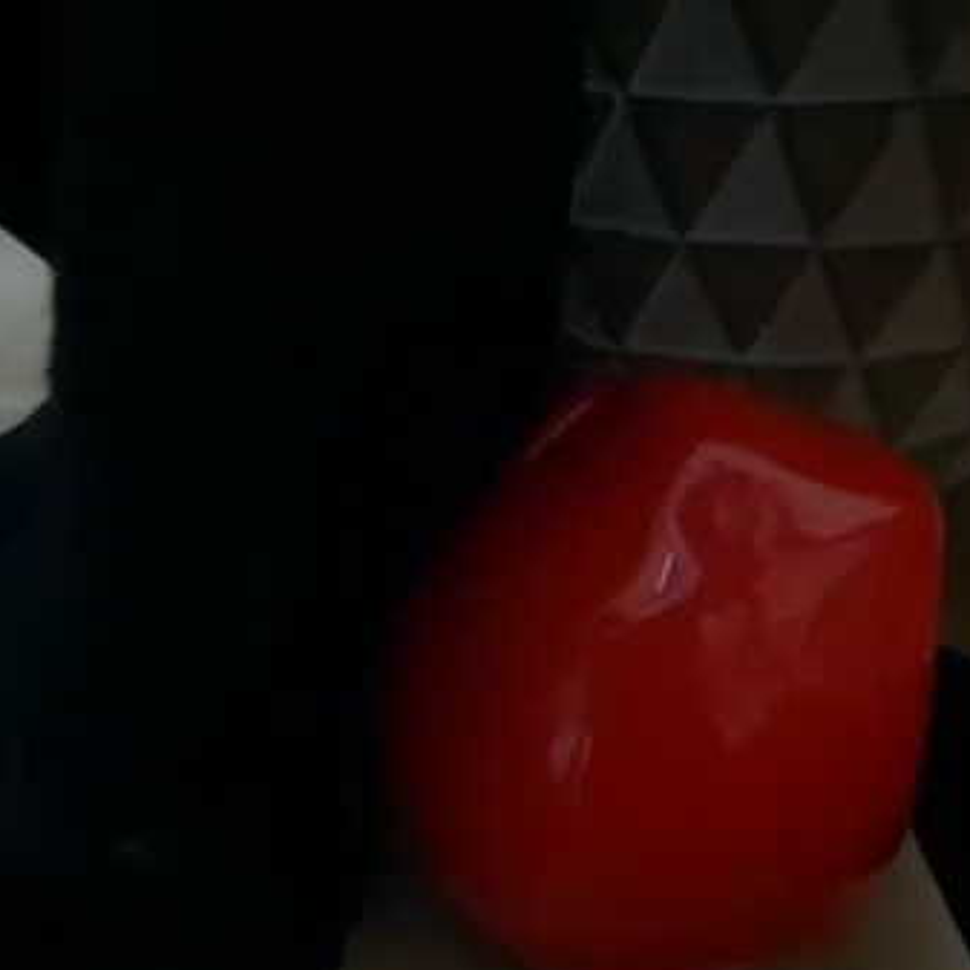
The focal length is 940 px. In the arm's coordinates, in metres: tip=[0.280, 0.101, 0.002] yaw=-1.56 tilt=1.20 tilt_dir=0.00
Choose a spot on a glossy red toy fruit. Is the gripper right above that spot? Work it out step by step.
Glossy red toy fruit: pixel (669, 677)
Spot straight below the gripper: (639, 689)
Offset right in the picture ≈ -0.001 m
Offset up in the picture ≈ -0.023 m
Picture right, in the arm's axes = (cos(yaw), sin(yaw)) = (cos(-1.56), sin(-1.56)) = (0.011, -1.000)
Picture up, in the arm's axes = (-sin(yaw), cos(yaw)) = (1.000, 0.011)
Move = offset right × picture right + offset up × picture up = -0.001 × (0.011, -1.000) + (-0.023) × (1.000, 0.011) = (-0.023, 0.001) m
New position = tip + move = (0.280, 0.101) + (-0.023, 0.001) = (0.257, 0.102) m
Distance to move = √((-0.023)² + 0.001²) = 0.023 m
Lined up (within 0.02 m)? 0.023 ≥ 0.02, so no
